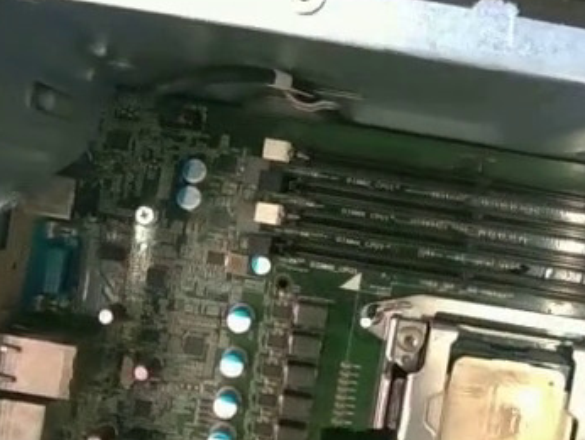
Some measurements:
<question>How far away from the viewer does the green board at (x=166, y=210) sit? (Unit: cm)</question>
<answer>22.9 cm</answer>
<question>Is the point at (x=398, y=330) located more distant from the camera compared to the point at (x=82, y=21)? Return a boolean.</question>
<answer>True</answer>
<question>What distance is the point at (x=207, y=322) from the camera at? (Unit: cm)</question>
<answer>23.0 cm</answer>
<question>So is the point at (x=210, y=56) further from the camera than 39 cm, would you say? Return a boolean.</question>
<answer>False</answer>
